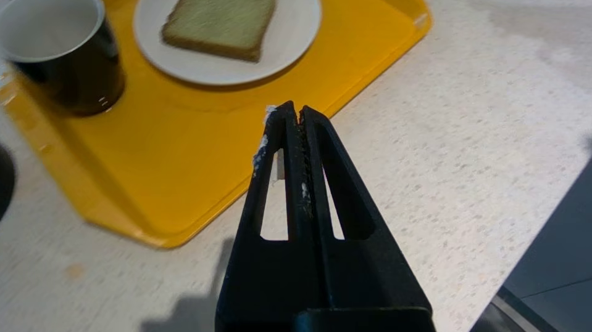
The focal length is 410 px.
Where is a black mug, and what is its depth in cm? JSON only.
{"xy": [52, 39], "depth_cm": 37.8}
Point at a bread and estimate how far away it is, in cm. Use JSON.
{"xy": [220, 17], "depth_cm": 42.3}
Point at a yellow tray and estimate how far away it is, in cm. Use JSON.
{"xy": [149, 162], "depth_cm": 36.8}
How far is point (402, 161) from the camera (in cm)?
36.5
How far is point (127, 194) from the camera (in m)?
0.350
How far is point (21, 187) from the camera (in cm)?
35.8
